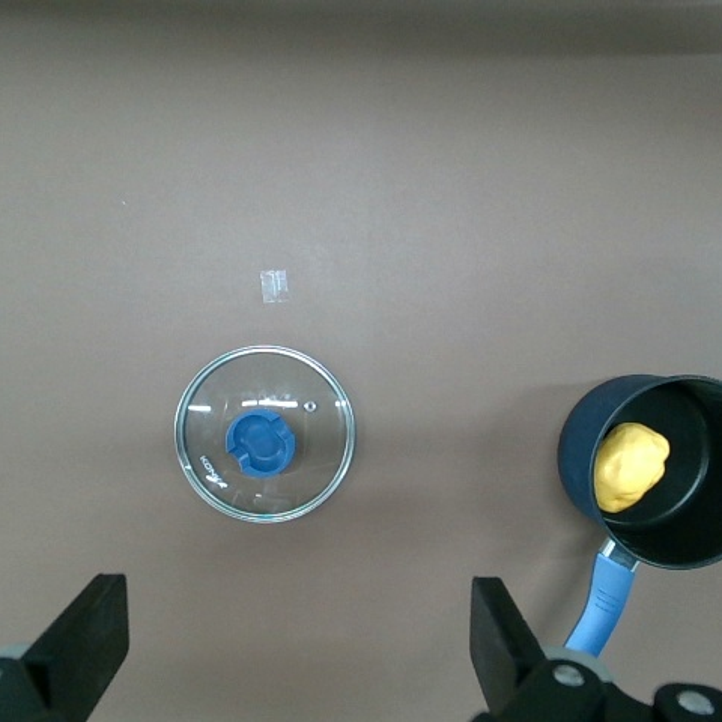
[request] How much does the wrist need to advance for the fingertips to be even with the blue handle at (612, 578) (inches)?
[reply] Around 12.8 inches forward.
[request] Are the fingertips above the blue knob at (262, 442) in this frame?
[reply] No.
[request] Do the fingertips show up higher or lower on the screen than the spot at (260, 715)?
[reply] The fingertips are higher in the frame.
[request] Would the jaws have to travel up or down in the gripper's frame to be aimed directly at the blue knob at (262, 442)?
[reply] You'd move down.
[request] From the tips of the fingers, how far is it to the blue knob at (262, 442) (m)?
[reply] 0.351 meters in a straight line.
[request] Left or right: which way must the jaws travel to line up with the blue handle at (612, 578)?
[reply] Right, that's it.
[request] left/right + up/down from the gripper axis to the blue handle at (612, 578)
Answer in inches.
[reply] It's 9.7 inches right and 5.9 inches down.
